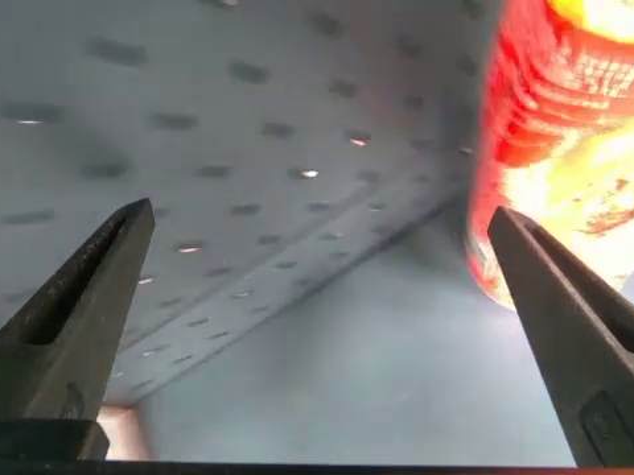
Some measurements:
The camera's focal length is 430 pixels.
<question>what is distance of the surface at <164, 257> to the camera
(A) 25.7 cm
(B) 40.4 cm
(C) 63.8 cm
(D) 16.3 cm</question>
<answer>D</answer>
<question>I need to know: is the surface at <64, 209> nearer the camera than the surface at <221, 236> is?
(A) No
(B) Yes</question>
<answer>B</answer>
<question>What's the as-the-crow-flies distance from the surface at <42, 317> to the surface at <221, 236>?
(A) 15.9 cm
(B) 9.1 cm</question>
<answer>B</answer>
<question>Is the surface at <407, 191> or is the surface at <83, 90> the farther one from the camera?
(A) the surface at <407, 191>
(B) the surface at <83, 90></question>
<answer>A</answer>
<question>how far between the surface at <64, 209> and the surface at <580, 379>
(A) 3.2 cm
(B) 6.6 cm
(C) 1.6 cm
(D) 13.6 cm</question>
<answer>D</answer>
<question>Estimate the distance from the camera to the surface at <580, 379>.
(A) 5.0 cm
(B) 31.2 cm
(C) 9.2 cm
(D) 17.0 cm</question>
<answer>C</answer>
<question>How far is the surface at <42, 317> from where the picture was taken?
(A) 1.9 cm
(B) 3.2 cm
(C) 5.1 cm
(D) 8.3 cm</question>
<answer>D</answer>
